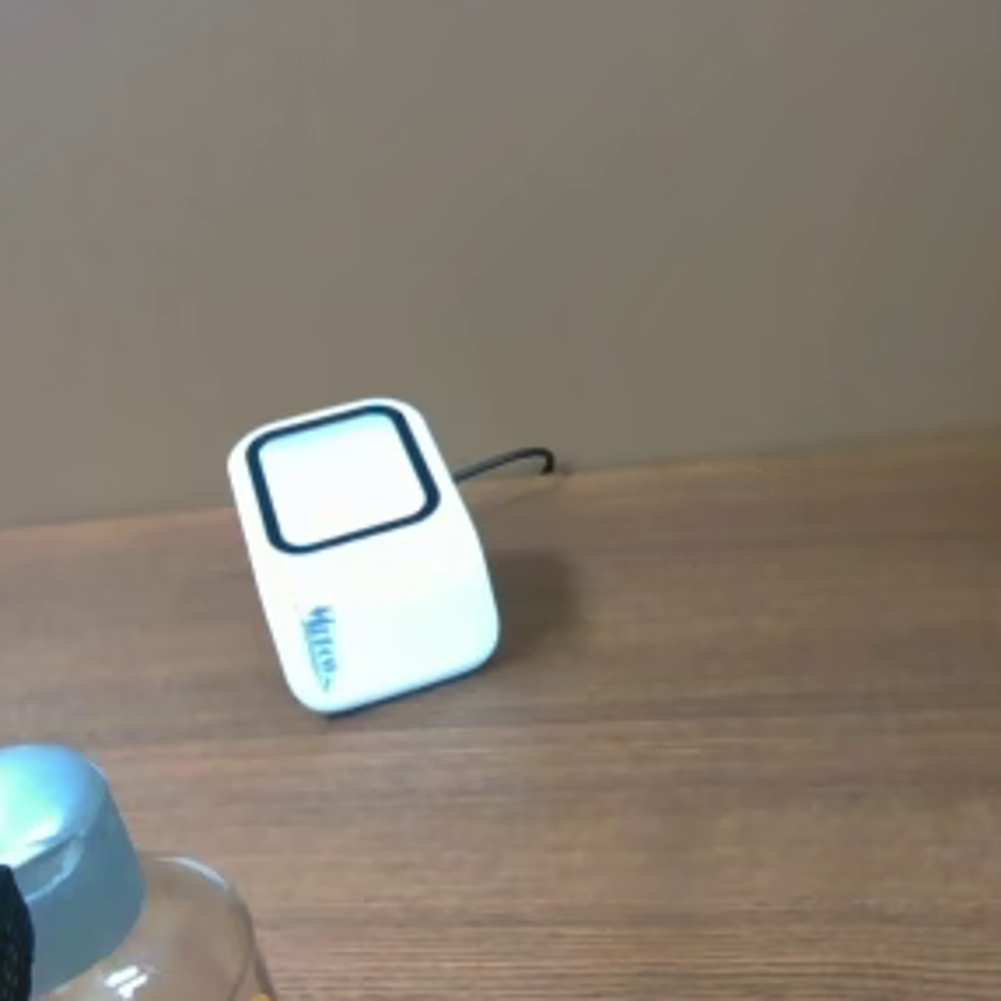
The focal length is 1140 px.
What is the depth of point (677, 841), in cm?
36.5
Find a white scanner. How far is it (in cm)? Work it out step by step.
Location: (365, 554)
Endpoints: (256, 582), (471, 520)
Size in pixels = √((471 - 256)² + (582 - 520)²) = 224 px
Real size ≈ 8.9 cm
Depth = focal length · real size / size in pixels = 1140 · 8.9 / 224 = 45.3 cm
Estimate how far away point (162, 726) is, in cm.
47.2
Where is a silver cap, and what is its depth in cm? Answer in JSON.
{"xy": [15, 806], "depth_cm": 16.0}
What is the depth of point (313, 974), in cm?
33.8
